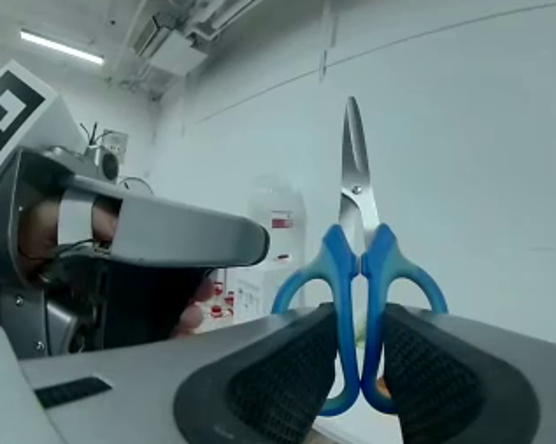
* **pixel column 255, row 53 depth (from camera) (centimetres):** 233.5
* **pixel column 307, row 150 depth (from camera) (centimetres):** 167.5
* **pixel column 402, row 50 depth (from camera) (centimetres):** 113.7
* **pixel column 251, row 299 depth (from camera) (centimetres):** 156.1
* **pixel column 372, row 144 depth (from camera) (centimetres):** 128.5
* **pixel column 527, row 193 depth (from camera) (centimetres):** 71.3
